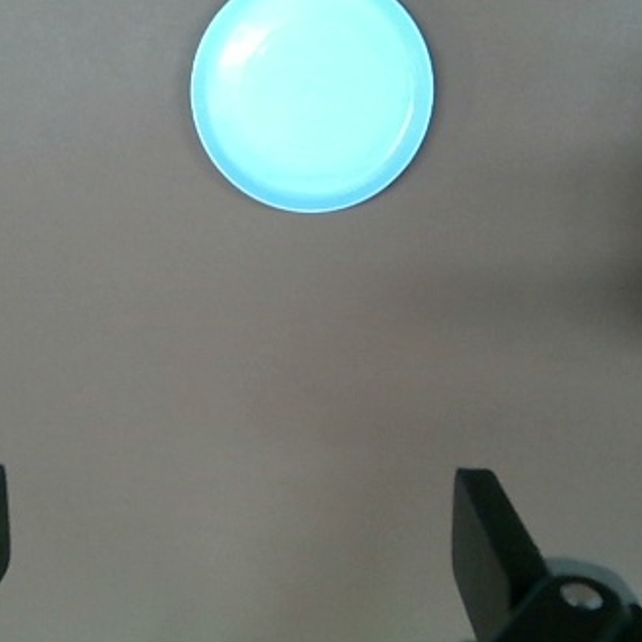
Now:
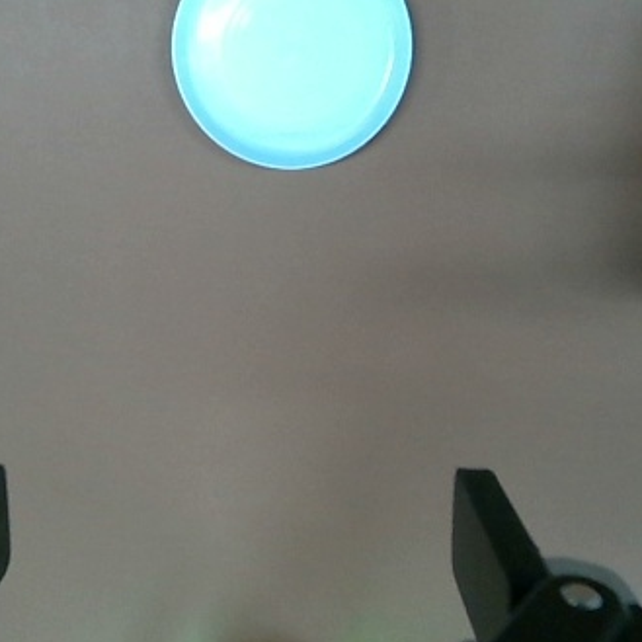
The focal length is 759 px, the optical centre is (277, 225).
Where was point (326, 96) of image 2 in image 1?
[345, 139]
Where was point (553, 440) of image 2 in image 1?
[568, 494]
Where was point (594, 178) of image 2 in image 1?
[615, 229]
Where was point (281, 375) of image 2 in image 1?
[292, 419]
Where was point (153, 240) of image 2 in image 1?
[166, 279]
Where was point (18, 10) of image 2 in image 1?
[39, 45]
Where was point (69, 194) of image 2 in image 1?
[83, 229]
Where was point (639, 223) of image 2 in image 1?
out of view
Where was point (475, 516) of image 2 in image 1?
on the gripper
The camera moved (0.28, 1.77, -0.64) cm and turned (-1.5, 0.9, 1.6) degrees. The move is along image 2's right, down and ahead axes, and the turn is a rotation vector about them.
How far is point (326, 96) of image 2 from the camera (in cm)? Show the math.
Same point in image 1: (345, 139)
Lens distortion: small
With the camera's turn undone = (345, 139) rotated by (1.5, -0.9, -1.6) degrees = (330, 117)
Parallax in y = 117 − 96 = 21 px
Pixels from centre = 117 − 225 = -108 px
Depth = (focal length × move down − pixels from centre × move ahead) / parallax = (759 × 1.77 − (-108) × (-0.64)) / 21 = (1343.43 − 69.12) / 21 = 1274.31 / 21 = 60.7 cm
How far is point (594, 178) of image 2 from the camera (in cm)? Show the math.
Same point in image 1: (615, 229)
Lens distortion: small
With the camera's turn undone = (615, 229) rotated by (1.5, -0.9, -1.6) degrees = (601, 200)
Parallax in y = 200 − 178 = 22 px
Pixels from centre = 200 − 225 = -25 px
Depth = (focal length × move down − pixels from centre × move ahead) / parallax = (759 × 1.77 − (-25) × (-0.64)) / 22 = (1343.43 − 16) / 22 = 1327.43 / 22 = 60.3 cm
